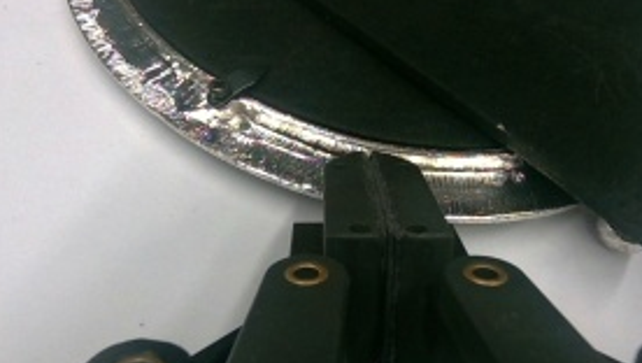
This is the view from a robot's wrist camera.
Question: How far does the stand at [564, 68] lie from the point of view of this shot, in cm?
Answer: 10.4

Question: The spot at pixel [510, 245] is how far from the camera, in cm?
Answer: 10.1

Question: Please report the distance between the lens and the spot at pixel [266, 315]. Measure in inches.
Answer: 2.6

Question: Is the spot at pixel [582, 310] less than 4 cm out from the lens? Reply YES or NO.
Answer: NO

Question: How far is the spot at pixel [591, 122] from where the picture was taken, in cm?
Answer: 9.8

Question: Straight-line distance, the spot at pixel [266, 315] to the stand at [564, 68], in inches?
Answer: 3.2

